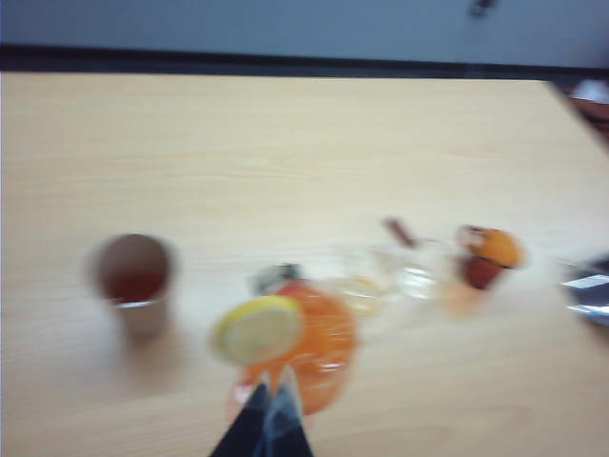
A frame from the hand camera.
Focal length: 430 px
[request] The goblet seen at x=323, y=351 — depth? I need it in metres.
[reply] 0.270
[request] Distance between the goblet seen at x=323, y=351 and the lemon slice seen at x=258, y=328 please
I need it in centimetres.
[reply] 5.1
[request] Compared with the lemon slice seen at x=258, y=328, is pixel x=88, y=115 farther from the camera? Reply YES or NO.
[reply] YES
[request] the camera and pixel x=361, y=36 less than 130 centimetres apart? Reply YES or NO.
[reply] NO
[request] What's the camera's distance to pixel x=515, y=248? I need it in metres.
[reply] 0.534
